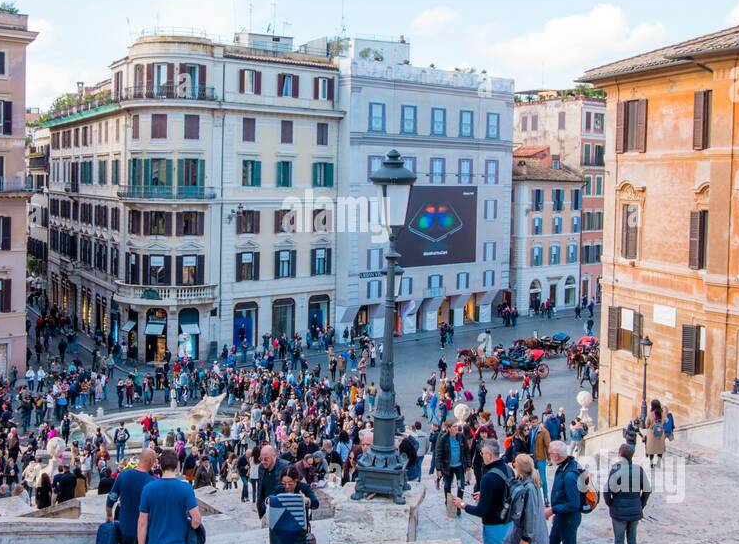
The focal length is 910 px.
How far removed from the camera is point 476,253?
173 ft

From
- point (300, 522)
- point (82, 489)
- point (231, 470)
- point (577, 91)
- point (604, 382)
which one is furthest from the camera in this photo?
point (577, 91)

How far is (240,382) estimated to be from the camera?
31987 mm

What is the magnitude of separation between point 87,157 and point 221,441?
3120 cm

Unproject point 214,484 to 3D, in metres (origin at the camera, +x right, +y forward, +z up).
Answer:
(-2.84, 16.60, -3.89)

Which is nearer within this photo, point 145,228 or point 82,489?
point 82,489

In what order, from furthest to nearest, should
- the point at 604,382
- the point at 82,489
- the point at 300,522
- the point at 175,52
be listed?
1. the point at 175,52
2. the point at 604,382
3. the point at 82,489
4. the point at 300,522

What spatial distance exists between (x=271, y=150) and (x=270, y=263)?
554cm

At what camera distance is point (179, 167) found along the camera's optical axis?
4128cm

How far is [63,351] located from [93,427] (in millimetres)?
14932

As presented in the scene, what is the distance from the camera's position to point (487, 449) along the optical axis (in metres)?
8.48

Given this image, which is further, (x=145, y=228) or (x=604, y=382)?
(x=145, y=228)

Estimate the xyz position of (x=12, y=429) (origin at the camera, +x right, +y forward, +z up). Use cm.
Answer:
(-870, 2189, -383)

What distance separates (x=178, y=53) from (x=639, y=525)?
3404 cm

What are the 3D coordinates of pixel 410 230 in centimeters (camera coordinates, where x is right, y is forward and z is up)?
(215, 4841, 221)

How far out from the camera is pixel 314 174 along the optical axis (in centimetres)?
4650

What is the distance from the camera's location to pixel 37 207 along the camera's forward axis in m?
65.5

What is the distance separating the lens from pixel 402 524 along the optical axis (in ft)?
28.2

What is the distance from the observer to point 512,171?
55.4 meters

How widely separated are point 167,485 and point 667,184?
74.2 feet

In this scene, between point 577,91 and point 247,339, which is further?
point 577,91

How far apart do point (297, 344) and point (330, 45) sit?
58.8 ft

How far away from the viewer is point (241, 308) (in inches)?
1704
